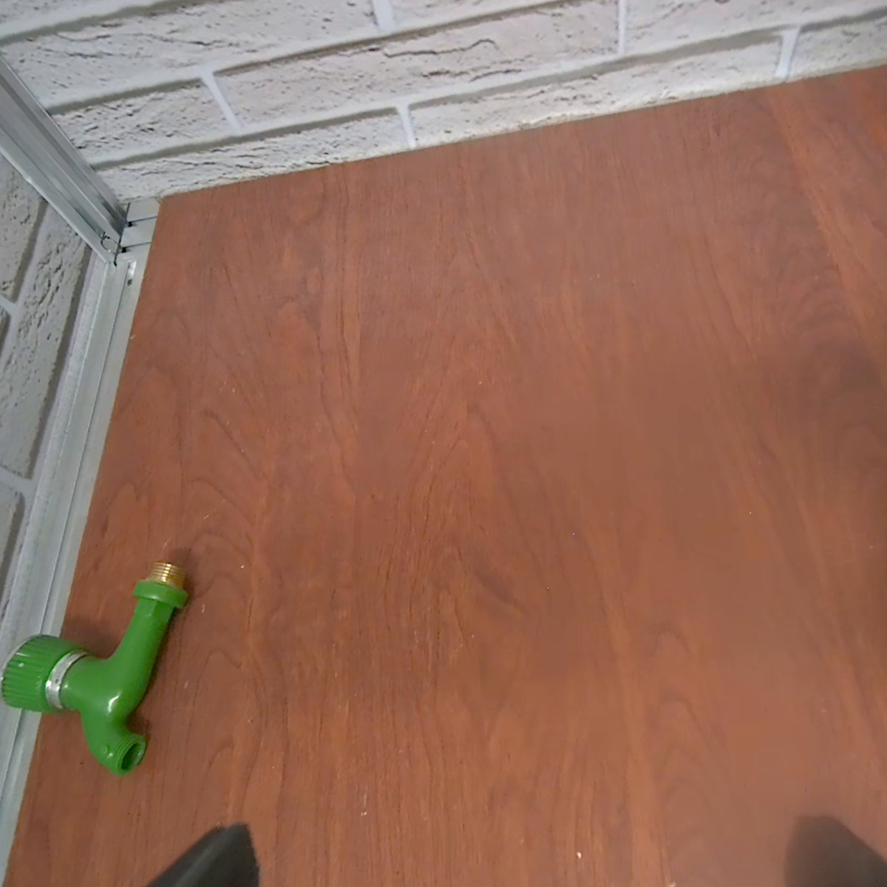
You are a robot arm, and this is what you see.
The side offset from the fingertips to the green plastic tap fitting works out to 10.1 in to the left.
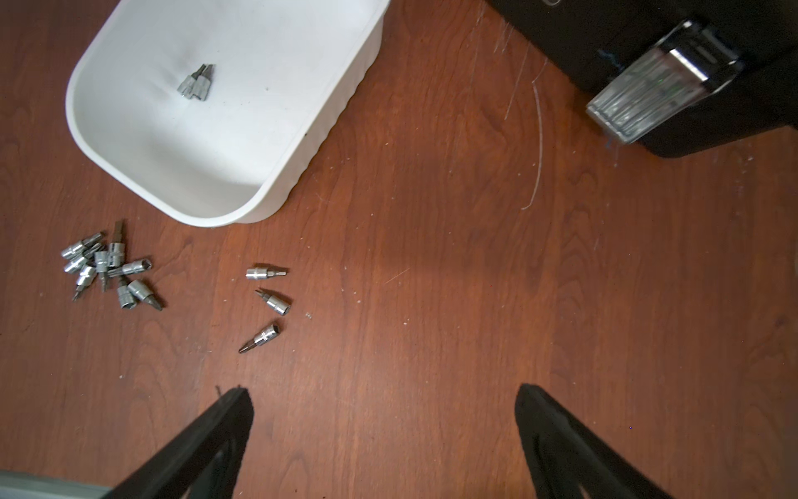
The side offset from the fingertips to the white storage box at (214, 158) works out to 6.3 in to the left.
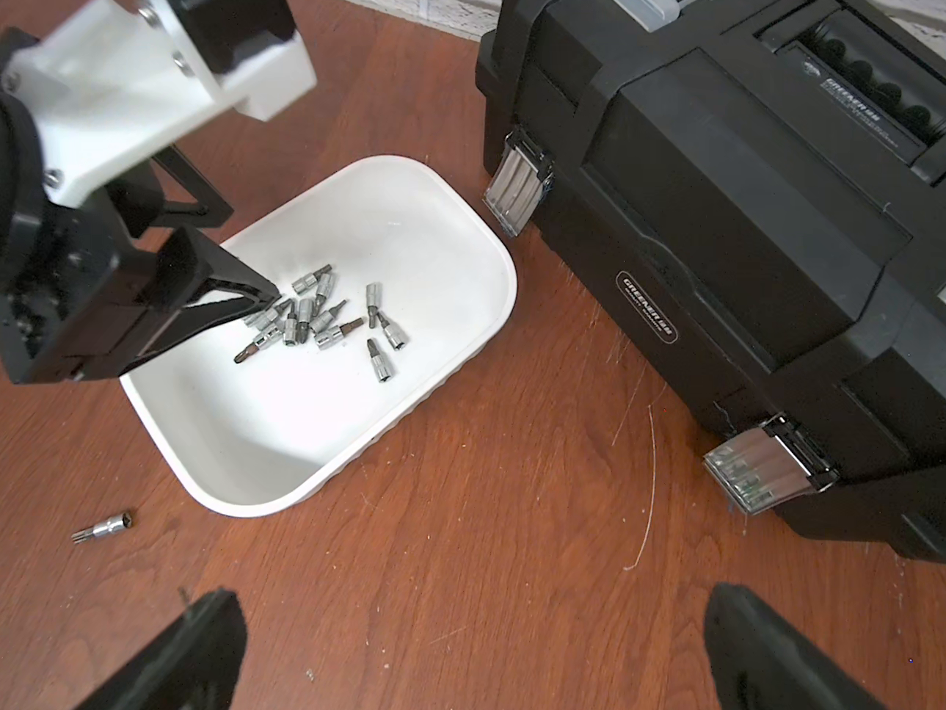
The side offset from the fingertips to the big black toolbox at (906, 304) works out to 7.6 in to the right.
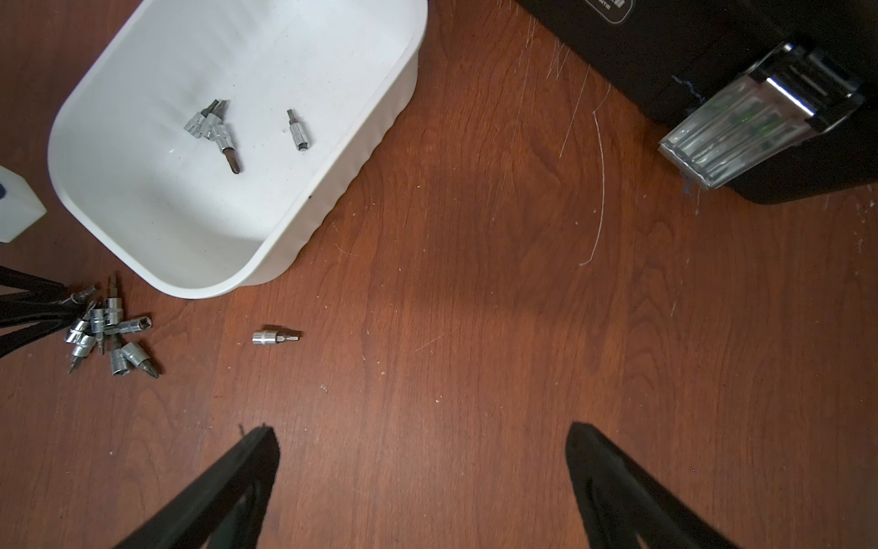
The side offset from the fingertips to the white storage box at (206, 229) works out to 6.9 in to the left.
